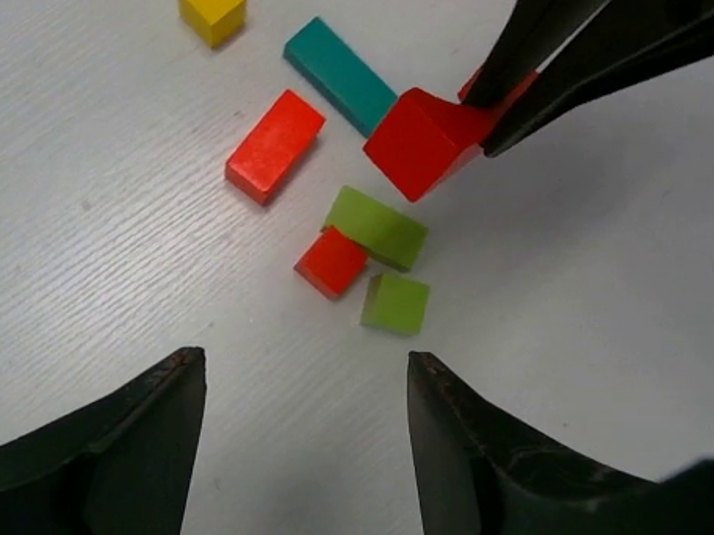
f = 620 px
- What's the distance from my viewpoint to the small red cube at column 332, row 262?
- 29.6 cm.
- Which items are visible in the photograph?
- The photograph shows red, lime green, teal and yellow blocks on a pale surface, along with black gripper fingers.
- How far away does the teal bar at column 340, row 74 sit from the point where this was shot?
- 32.4 cm.
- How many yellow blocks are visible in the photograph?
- There is one yellow block visible.
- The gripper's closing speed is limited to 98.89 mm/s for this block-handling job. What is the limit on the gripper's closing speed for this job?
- The gripper's closing speed is limited to 98.89 mm/s.
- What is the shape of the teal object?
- A rectangular bar.
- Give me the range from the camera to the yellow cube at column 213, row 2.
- 30.1 cm.
